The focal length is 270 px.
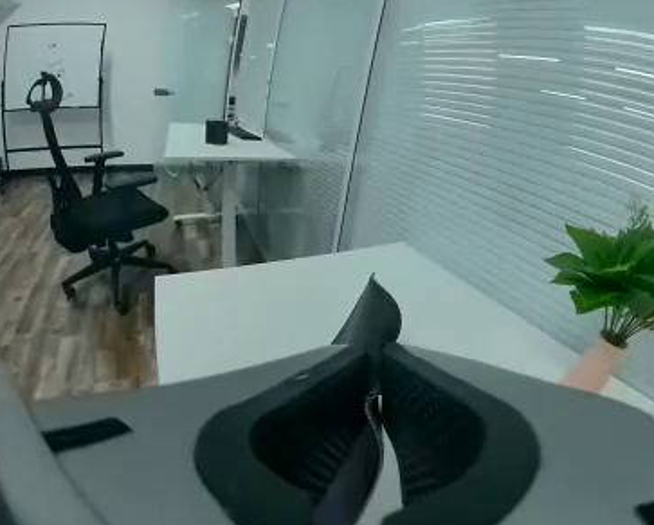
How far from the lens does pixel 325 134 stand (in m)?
1.095

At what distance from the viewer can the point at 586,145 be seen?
0.327 m

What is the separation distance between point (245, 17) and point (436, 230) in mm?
3932

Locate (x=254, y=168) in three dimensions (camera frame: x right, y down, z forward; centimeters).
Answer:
(-59.7, -73.0, 211.4)

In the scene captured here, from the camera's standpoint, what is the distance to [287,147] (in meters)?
1.482

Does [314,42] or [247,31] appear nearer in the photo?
[314,42]

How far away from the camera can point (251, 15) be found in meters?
2.083

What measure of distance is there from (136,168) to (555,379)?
436.9cm

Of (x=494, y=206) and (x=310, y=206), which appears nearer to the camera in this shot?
(x=494, y=206)

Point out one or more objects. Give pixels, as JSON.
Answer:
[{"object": "whiteboard", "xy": [78, 62]}]

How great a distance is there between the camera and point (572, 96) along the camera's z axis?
321 mm

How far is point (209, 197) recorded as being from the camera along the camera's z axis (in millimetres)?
2863

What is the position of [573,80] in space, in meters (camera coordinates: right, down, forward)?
(0.458, -0.330, 0.306)

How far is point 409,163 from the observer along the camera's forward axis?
723mm

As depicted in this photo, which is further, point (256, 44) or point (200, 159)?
point (256, 44)

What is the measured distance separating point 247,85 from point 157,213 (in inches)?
60.60

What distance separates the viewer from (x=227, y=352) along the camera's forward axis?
389mm

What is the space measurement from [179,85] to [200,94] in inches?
12.19
